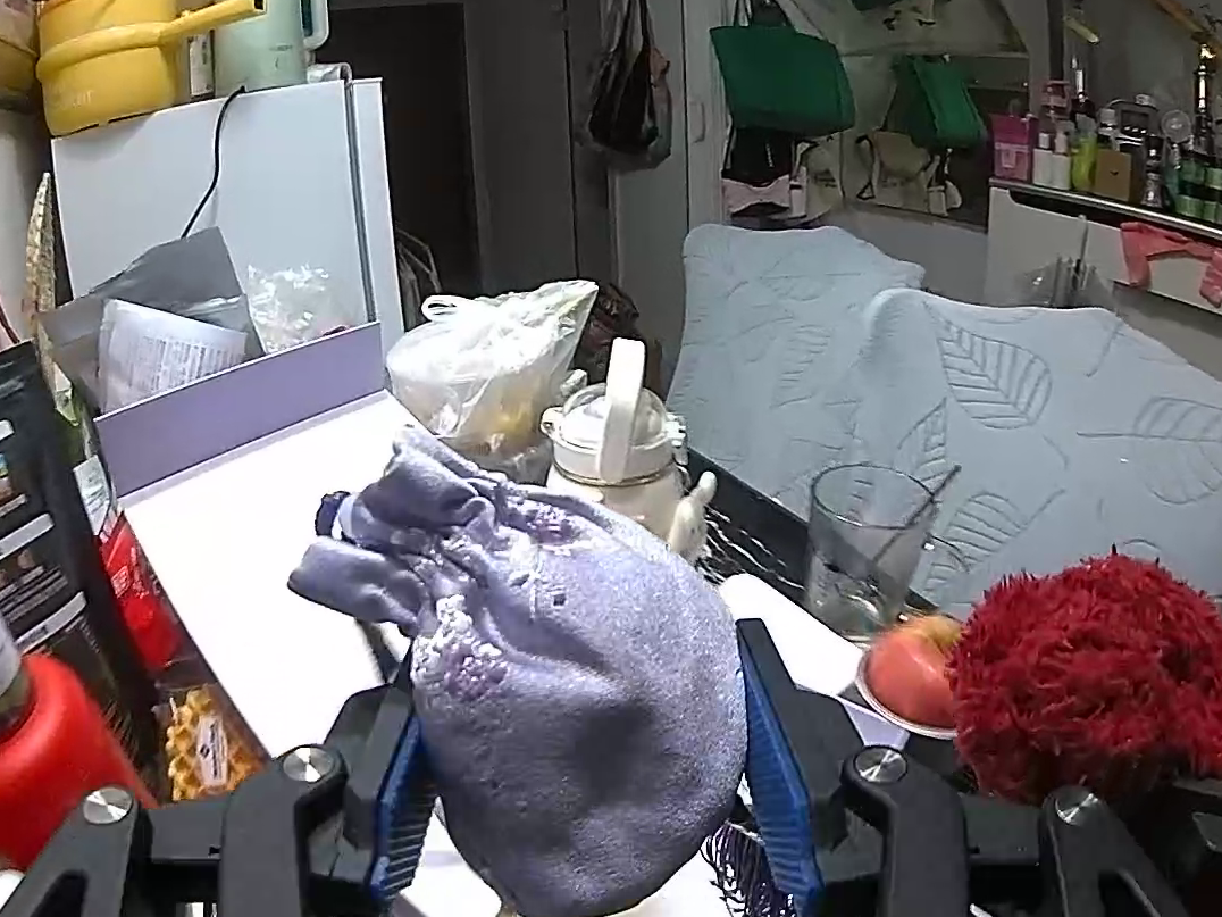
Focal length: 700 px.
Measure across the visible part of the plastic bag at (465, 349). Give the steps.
Actual size ≈ 13.4 cm
Opposite edges: (408, 331), (563, 381)
Size in pixels = sqrt((563 - 408)^2 + (381 - 331)^2) = 163 px
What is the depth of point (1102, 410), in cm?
48.9
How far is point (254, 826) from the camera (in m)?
0.064
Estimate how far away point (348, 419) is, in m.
0.481
